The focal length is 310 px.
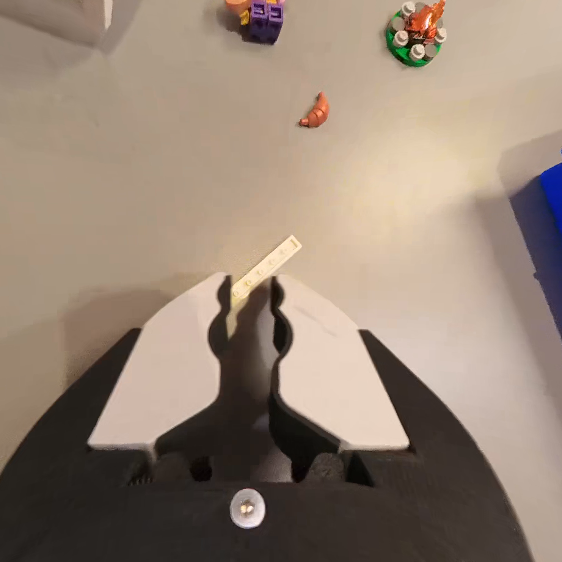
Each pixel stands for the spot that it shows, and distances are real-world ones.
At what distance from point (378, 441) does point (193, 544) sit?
0.131 ft

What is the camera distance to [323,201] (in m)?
0.16

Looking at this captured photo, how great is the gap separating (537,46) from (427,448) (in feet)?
0.86

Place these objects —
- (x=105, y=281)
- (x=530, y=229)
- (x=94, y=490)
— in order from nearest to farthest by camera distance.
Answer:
1. (x=94, y=490)
2. (x=105, y=281)
3. (x=530, y=229)

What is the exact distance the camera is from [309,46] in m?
0.17

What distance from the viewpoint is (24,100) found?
0.13m

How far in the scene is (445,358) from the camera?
0.17 m

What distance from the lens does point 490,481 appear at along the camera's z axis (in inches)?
2.33

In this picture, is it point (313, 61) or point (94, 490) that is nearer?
point (94, 490)

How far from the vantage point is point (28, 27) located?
137mm

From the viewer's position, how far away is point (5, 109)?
0.13m

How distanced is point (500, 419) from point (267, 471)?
13.2 cm

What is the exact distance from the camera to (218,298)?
11.2 centimetres

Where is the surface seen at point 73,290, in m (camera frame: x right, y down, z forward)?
(-0.094, 0.005, 0.128)

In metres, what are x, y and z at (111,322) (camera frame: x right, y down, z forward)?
(-0.078, 0.019, 0.131)

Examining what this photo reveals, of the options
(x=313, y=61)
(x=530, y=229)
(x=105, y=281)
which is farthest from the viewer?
(x=530, y=229)

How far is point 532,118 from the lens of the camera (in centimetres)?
20.5

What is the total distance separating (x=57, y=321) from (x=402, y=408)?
0.14 m

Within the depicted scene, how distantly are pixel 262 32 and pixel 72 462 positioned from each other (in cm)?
19.2

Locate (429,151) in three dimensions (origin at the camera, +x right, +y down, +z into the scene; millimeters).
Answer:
(81, -71, 184)

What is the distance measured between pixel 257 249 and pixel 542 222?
171 mm

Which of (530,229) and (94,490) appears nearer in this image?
(94,490)
